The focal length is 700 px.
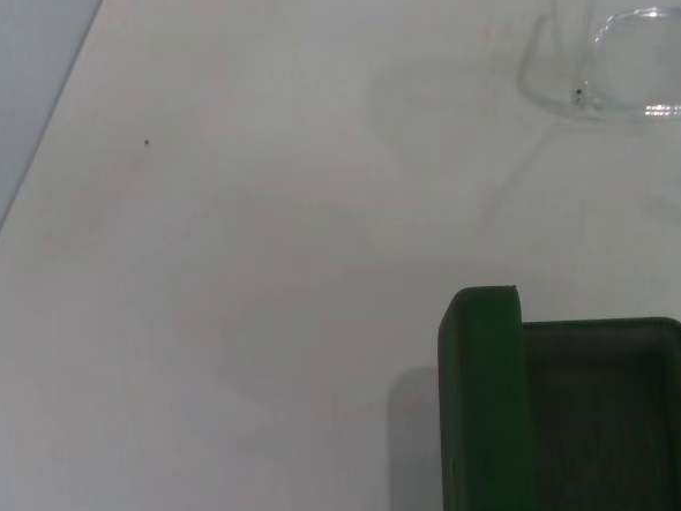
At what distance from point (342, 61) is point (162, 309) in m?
0.156

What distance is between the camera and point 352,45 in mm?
364

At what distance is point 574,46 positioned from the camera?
0.329 metres

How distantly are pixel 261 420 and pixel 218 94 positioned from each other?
0.579 feet

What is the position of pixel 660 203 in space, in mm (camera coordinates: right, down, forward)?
(131, -21, 295)

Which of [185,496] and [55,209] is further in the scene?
[55,209]

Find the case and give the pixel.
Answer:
(485, 405)

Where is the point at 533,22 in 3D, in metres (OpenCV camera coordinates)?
(0.091, -0.110, 0.339)

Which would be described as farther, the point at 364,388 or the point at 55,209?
the point at 55,209

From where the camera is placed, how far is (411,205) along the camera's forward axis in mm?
326

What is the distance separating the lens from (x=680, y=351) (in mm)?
244

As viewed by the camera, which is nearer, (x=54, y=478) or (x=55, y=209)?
(x=54, y=478)

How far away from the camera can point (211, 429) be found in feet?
1.045

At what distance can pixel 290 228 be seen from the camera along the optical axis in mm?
341

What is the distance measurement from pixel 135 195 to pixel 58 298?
0.220 feet

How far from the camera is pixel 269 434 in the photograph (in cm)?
31.0

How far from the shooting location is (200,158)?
1.211ft

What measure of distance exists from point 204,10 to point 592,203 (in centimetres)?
23.8
